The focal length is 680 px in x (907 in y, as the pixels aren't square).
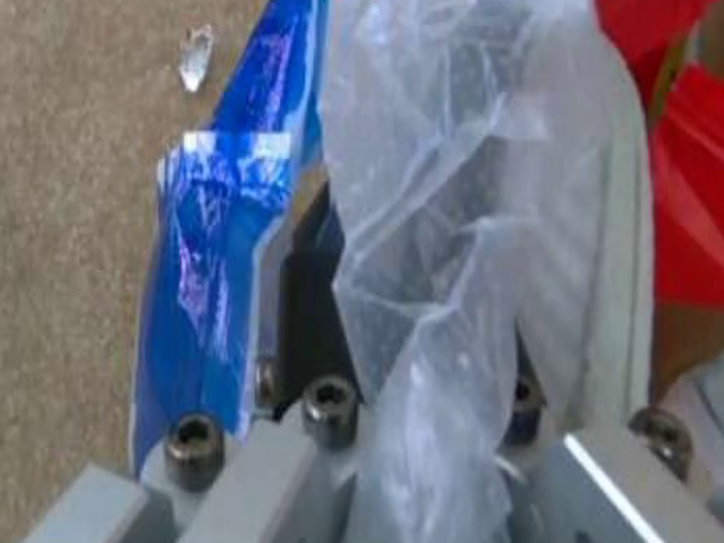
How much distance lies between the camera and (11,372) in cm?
34.6

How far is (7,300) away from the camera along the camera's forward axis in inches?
13.99

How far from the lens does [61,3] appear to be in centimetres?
41.0

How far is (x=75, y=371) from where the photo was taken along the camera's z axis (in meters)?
0.354

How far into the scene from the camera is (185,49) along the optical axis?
16.62 inches

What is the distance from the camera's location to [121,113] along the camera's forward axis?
0.400 metres

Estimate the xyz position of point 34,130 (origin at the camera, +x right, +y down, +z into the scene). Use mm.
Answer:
(-192, -62, 384)

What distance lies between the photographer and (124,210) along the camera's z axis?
0.384 m

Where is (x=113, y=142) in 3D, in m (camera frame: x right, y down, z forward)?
(-0.147, -0.057, 0.394)

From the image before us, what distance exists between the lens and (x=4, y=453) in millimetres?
335

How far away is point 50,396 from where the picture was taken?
34.8 centimetres

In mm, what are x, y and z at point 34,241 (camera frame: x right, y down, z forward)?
(-182, -13, 367)
